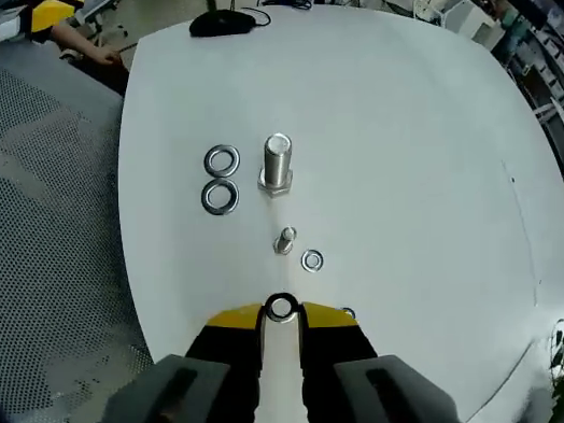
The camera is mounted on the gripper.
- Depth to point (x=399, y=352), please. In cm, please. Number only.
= 17.8
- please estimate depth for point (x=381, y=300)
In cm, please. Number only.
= 19.2
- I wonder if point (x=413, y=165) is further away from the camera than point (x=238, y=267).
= Yes.
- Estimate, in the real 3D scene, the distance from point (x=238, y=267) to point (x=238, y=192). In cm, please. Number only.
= 7.0
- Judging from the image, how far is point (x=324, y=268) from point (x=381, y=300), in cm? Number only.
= 6.8
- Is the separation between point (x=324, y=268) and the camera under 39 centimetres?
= Yes.
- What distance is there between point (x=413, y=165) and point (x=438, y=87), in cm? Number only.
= 21.1
